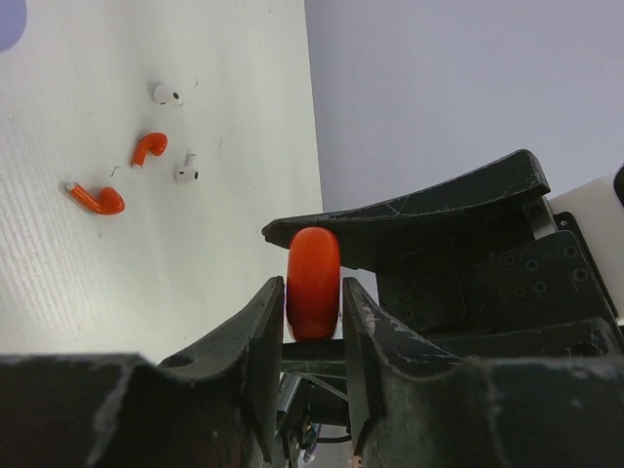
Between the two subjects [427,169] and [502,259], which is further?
[427,169]

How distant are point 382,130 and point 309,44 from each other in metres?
0.209

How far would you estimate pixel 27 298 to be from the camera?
17.2cm

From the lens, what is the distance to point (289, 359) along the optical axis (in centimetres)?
13.8

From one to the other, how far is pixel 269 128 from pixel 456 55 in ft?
1.294

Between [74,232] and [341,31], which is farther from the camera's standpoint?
[341,31]

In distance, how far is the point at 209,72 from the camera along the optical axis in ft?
1.082

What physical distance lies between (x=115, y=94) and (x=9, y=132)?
7.3 cm

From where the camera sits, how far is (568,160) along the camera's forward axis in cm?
66.5

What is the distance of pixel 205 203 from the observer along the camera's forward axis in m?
0.322

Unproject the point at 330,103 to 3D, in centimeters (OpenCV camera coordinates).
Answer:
(2.3, -24.8, 72.8)

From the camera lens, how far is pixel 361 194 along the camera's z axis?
77.3 centimetres

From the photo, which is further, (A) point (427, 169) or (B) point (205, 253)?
(A) point (427, 169)

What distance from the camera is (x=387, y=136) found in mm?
724

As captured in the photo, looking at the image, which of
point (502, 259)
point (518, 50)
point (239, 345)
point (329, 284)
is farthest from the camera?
point (518, 50)

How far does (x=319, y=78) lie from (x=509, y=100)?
1.121 ft

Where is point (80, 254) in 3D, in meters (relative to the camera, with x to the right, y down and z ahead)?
(-0.126, 0.012, 0.200)

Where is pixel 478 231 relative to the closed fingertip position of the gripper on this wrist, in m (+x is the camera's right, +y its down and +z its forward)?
(0.080, -0.020, 0.034)

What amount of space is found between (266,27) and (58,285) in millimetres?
395

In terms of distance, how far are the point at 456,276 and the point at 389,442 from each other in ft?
0.410

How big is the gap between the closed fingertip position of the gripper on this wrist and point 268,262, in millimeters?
321

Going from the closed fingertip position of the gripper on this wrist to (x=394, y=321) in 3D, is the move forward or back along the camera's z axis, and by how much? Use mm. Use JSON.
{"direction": "back", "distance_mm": 52}

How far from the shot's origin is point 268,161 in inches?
18.25

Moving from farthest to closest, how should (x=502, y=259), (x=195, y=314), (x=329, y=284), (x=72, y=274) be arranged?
(x=195, y=314) > (x=72, y=274) > (x=502, y=259) > (x=329, y=284)

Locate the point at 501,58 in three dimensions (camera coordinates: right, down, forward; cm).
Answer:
(31.1, -29.5, 63.9)

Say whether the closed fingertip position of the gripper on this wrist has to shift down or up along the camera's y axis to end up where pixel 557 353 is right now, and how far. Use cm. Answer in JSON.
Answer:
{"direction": "down", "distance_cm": 2.1}

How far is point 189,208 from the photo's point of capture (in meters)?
0.299
